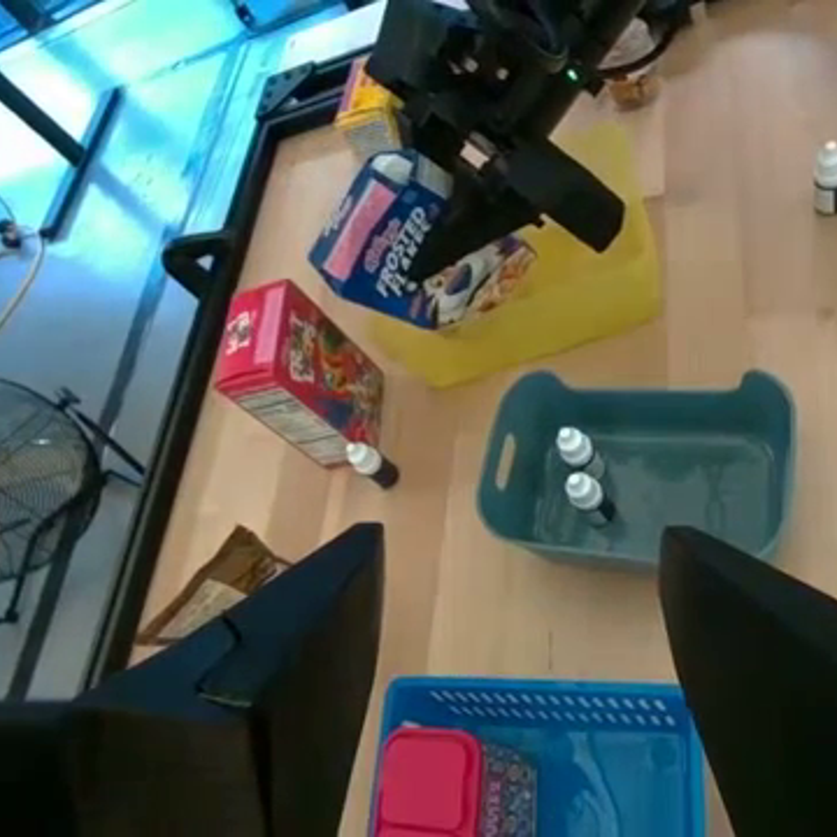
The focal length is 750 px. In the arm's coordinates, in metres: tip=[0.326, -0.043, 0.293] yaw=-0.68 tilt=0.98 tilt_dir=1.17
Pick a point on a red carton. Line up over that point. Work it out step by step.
Red carton: pixel (426, 780)
Spot straight below the gripper: (733, 798)
Offset right in the image ~ -0.118 m
Offset up in the image ~ 0.004 m
Image right, in the arm's axes = (cos(yaw), sin(yaw)) = (cos(-0.68), sin(-0.68)) = (0.778, -0.629)
Image up, in the arm's axes = (-sin(yaw), cos(yaw)) = (0.629, 0.778)
Move = offset right * image right + offset up * image up = -0.118 * (0.778, -0.629) + 0.004 * (0.629, 0.778) = (-0.089, 0.077) m
New position = tip + move = (0.326, -0.043) + (-0.089, 0.077) = (0.237, 0.034) m
Length of the move = sqrt((-0.089)**2 + 0.077**2) = 0.118 m
Lined up before the move (within 0.02 m)? 0.118 >= 0.02, so no
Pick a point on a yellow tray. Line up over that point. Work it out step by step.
Yellow tray: pixel (566, 294)
Spot straight below the gripper: (733, 798)
Offset right in the image ~ -0.038 m
Offset up in the image ~ 0.268 m
Image right, in the arm's axes = (cos(yaw), sin(yaw)) = (cos(-0.68), sin(-0.68)) = (0.778, -0.629)
Image up, in the arm's axes = (-sin(yaw), cos(yaw)) = (0.629, 0.778)
Move = offset right * image right + offset up * image up = -0.038 * (0.778, -0.629) + 0.268 * (0.629, 0.778) = (0.139, 0.232) m
New position = tip + move = (0.326, -0.043) + (0.139, 0.232) = (0.465, 0.189) m
Length of the move = sqrt(0.139**2 + 0.232**2) = 0.270 m
Lined up before the move (within 0.02 m)? 0.270 >= 0.02, so no
